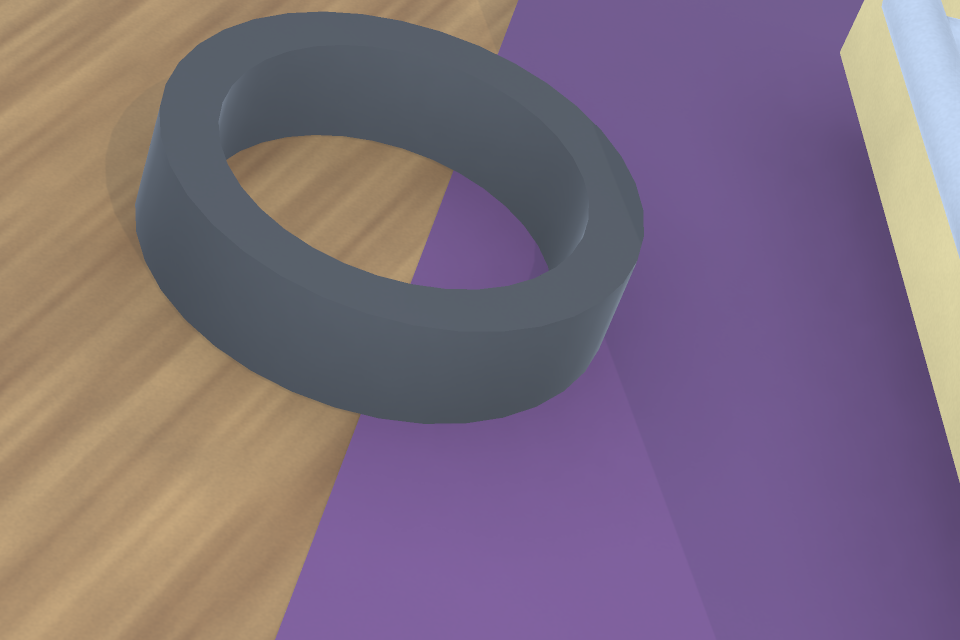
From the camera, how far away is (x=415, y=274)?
48.5 centimetres

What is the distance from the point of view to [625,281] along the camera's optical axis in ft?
1.53

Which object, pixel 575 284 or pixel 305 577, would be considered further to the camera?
pixel 575 284

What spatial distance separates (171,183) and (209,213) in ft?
0.04

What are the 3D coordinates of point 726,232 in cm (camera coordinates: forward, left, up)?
(52.8, -5.5, 1.9)

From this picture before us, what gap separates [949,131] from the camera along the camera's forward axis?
40.9 cm

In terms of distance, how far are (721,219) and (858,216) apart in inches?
1.47

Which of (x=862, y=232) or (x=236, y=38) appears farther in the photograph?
(x=862, y=232)

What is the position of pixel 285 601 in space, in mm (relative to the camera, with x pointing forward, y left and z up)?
(408, 33, -48)

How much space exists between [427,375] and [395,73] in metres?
0.09

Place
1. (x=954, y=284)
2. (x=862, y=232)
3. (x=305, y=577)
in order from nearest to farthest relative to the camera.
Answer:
(x=305, y=577), (x=954, y=284), (x=862, y=232)

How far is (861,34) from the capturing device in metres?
0.56

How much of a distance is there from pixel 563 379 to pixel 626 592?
0.05 meters

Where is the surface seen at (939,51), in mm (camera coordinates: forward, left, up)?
(426, -82, 48)

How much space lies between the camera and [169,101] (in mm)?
464

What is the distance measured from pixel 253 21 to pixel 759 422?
5.22 inches

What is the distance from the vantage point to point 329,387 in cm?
44.5

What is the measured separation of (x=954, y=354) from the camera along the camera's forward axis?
0.47 m

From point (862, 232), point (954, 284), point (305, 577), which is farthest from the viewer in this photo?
point (862, 232)

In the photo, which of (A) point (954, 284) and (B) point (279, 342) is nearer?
(B) point (279, 342)

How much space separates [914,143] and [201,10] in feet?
0.53

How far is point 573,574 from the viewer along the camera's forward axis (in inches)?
17.04

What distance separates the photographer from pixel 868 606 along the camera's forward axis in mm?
449
